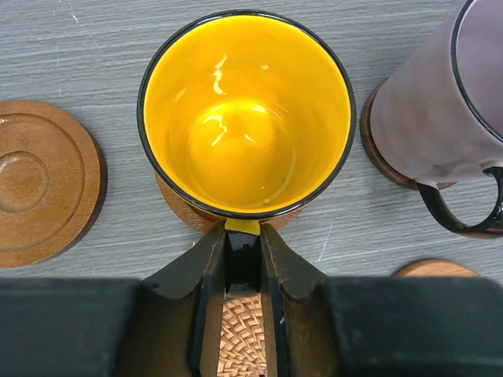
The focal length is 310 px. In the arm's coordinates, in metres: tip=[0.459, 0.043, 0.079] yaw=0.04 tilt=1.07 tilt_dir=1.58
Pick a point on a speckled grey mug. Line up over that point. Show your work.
Speckled grey mug: at (437, 110)
Going straight down, the gripper lands at: (242, 228)
Error right in the image: about 0.091 m
Error up in the image: about 0.055 m
Image right, in the arm's axes = (cos(yaw), sin(yaw)) = (cos(0.04), sin(0.04)) = (0.999, 0.040)
Image up, in the arm's axes = (-sin(yaw), cos(yaw)) = (-0.040, 0.999)
Move = error right * image right + error up * image up = 0.091 * (0.999, 0.040) + 0.055 * (-0.040, 0.999) = (0.089, 0.059) m
New position = tip + move = (0.459, 0.043) + (0.089, 0.059) = (0.548, 0.102) m
Distance to move = sqrt(0.089^2 + 0.059^2) = 0.107 m
Lined up to begin with (within 0.02 m)? 0.107 >= 0.02, so no
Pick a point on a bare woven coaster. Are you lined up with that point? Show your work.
Bare woven coaster: at (241, 357)
Going straight down, the gripper lands at: (242, 228)
Error right in the image: about 0.002 m
Error up in the image: about -0.076 m
Image right, in the arm's axes = (cos(yaw), sin(yaw)) = (cos(0.04), sin(0.04)) = (0.999, 0.040)
Image up, in the arm's axes = (-sin(yaw), cos(yaw)) = (-0.040, 0.999)
Move = error right * image right + error up * image up = 0.002 * (0.999, 0.040) + (-0.076) * (-0.040, 0.999) = (0.005, -0.076) m
New position = tip + move = (0.459, 0.043) + (0.005, -0.076) = (0.464, -0.033) m
Distance to move = sqrt(0.005^2 + (-0.076)^2) = 0.076 m
Lined up (within 0.02 m)? 0.076 >= 0.02, so no
